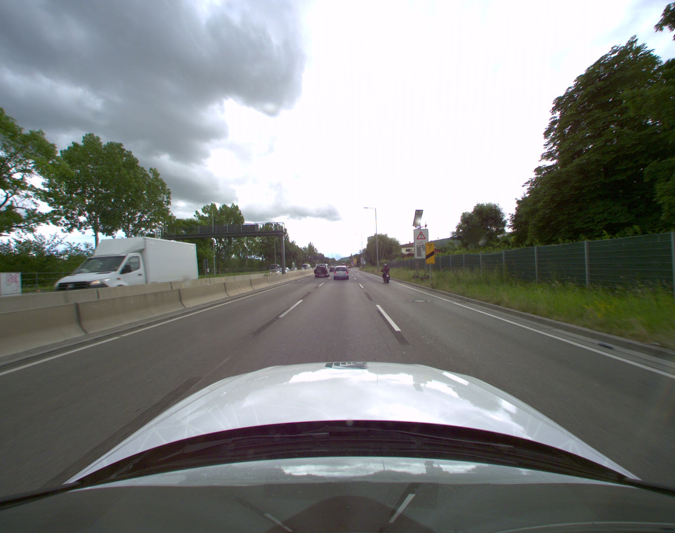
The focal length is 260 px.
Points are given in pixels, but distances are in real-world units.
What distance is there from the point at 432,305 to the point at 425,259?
8738 mm

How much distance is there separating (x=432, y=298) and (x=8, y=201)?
35.7 metres

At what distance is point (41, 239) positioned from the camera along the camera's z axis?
29.0 m

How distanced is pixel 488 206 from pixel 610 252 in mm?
24456

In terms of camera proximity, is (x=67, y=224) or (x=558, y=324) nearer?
(x=558, y=324)

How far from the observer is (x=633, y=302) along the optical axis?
5.97 metres

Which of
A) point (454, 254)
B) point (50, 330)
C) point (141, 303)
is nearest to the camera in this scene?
point (50, 330)

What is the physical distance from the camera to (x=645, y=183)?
12603 mm

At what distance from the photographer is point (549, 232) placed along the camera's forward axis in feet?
61.5

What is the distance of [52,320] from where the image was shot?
5409 millimetres

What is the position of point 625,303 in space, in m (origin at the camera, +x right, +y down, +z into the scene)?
(6.99, 0.89, 6.08)

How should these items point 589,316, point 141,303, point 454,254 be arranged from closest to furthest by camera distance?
point 589,316 < point 141,303 < point 454,254

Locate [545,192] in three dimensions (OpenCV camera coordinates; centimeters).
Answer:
(1265, -446, 1528)

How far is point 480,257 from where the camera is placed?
17.0m

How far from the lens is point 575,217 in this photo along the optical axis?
15.7 meters

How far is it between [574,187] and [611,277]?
8.24 metres

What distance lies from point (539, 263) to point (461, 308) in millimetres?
6141

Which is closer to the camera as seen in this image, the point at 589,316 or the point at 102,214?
the point at 589,316

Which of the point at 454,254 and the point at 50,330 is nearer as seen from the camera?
the point at 50,330

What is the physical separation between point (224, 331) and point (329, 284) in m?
14.8

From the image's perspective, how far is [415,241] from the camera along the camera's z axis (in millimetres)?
21630

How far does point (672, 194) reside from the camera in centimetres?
901

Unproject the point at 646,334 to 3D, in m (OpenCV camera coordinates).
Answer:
(5.59, 1.22, 4.53)
